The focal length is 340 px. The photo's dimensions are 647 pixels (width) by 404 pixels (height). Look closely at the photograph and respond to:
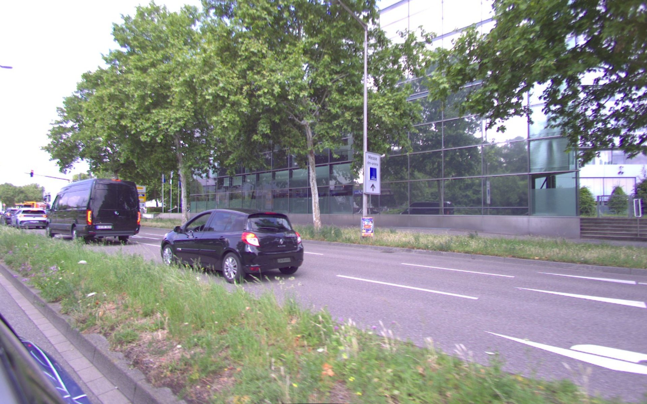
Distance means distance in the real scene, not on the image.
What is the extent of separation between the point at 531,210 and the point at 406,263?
13324 millimetres

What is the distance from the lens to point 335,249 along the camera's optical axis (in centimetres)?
479

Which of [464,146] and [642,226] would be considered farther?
[464,146]

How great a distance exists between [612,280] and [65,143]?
41.9 metres

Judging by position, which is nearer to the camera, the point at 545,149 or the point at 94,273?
the point at 94,273

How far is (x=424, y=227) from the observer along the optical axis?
23865 mm

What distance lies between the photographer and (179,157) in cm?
2659

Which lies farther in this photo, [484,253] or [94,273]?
[484,253]

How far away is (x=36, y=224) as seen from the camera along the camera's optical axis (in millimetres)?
22833

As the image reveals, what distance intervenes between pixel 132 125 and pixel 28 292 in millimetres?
21813

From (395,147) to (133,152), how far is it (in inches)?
898

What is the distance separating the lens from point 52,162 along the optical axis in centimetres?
3449

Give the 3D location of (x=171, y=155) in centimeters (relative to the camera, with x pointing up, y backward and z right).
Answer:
(421, -3191, -1401)

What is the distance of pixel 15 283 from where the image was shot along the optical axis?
21.1 ft

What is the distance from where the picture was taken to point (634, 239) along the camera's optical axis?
652 inches

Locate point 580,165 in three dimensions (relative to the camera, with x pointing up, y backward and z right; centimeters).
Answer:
(189, -1836, 1429)

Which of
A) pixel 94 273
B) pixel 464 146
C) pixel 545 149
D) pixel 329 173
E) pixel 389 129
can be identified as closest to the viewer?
pixel 94 273

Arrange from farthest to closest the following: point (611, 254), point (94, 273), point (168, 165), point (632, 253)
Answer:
point (168, 165) > point (632, 253) > point (611, 254) > point (94, 273)

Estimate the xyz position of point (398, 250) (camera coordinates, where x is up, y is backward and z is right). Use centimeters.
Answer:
(-192, -1333, 319)

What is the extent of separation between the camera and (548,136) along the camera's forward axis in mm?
19138

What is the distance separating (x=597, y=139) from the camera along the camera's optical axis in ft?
58.6

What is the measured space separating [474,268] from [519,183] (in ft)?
43.4

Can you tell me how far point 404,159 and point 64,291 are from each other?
12.4 meters
